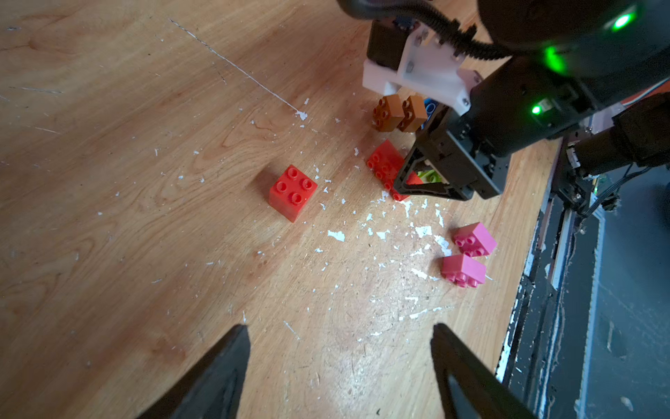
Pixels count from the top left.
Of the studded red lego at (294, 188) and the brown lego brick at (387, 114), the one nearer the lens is the studded red lego.
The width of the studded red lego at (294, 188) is 32 millimetres.
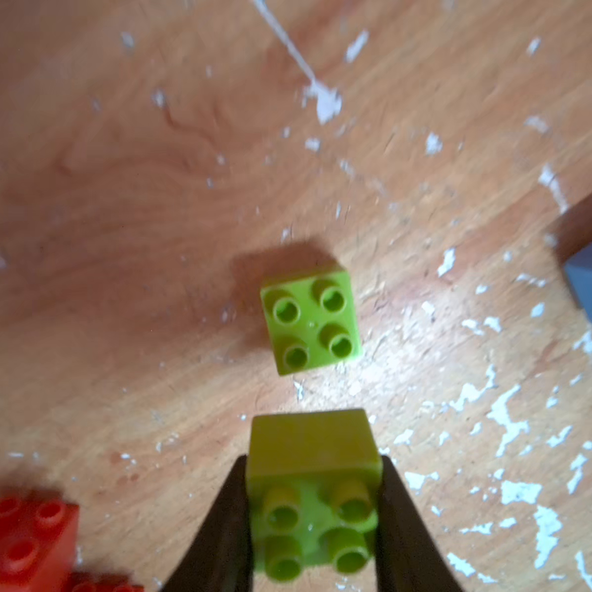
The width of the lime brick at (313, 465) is 31 millimetres.
